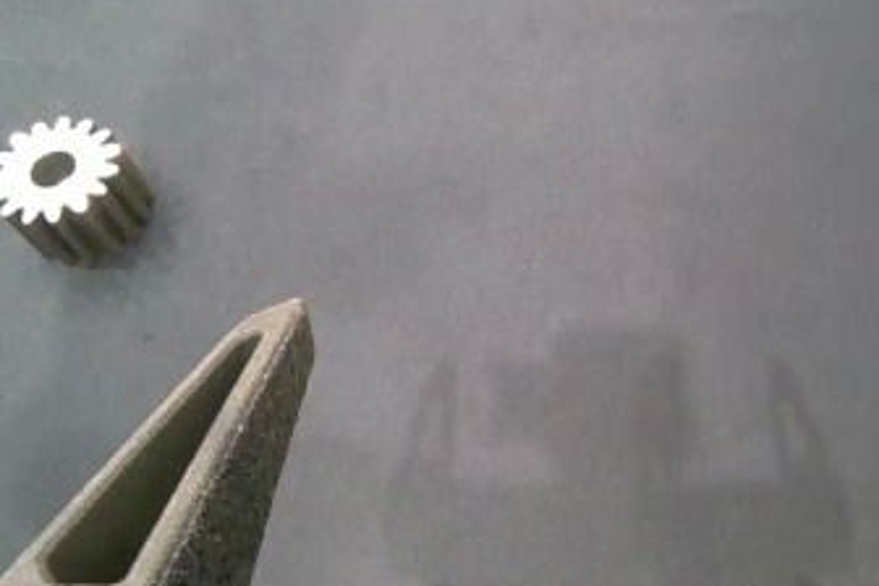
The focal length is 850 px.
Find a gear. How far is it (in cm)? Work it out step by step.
Pixel: (69, 194)
Endpoints: (15, 134), (124, 243)
Span in the image = √((124 - 15)² + (243 - 134)²) = 154 px
Physical span ≈ 4.7 cm
Depth = focal length · physical span / span in the image = 850 · 4.7 / 154 = 25.9 cm
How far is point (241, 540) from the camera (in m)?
0.097
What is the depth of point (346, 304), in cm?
27.1
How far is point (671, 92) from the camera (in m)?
0.306
